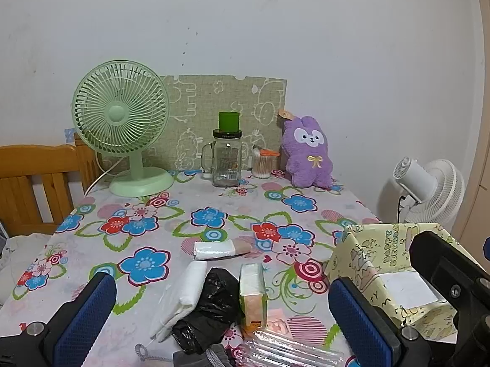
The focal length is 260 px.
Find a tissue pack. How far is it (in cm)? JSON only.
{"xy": [253, 293], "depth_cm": 23.7}
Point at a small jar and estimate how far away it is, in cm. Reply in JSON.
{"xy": [262, 164], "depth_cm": 71.6}
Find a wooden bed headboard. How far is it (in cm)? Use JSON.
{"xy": [9, 184], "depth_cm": 70.9}
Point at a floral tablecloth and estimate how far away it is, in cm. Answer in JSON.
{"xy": [151, 230], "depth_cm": 48.0}
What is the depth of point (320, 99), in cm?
72.1
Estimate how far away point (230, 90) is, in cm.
69.8
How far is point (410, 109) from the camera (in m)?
0.74
